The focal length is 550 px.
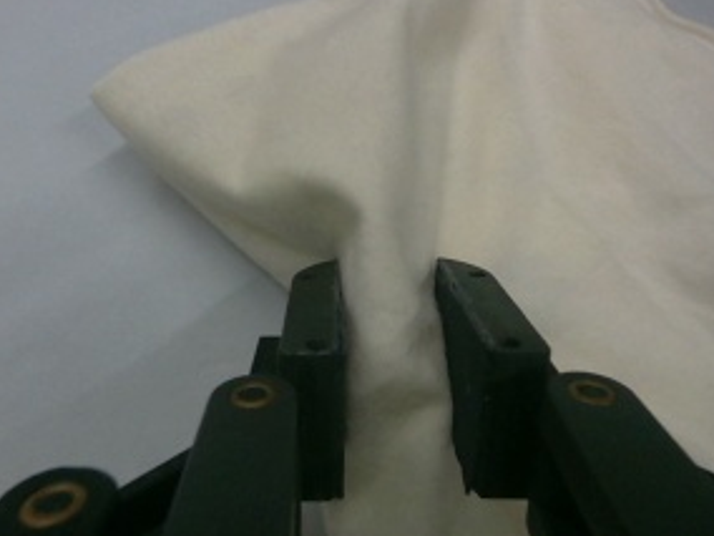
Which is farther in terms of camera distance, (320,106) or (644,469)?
(320,106)

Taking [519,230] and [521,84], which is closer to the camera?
[519,230]

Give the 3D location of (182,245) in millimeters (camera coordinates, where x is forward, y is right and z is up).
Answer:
(119, -39, 5)

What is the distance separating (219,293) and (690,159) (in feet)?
0.337

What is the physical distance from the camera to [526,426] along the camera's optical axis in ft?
0.238

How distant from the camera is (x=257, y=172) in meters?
0.095

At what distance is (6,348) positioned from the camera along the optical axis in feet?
0.345

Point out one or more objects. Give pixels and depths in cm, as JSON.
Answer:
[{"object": "cloth", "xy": [516, 159], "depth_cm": 11.4}]

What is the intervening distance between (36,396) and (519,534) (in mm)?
90

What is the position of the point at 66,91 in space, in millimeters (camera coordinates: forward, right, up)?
(132, -72, 43)

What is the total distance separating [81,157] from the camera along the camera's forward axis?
0.125 m

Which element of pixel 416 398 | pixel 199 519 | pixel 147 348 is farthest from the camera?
pixel 147 348

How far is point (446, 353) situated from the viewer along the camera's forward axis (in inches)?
3.50

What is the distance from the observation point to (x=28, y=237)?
0.379 feet

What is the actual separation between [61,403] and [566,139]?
11.6cm

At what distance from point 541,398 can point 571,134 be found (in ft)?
0.231

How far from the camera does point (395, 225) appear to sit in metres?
0.094

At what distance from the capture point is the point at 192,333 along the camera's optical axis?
111 mm
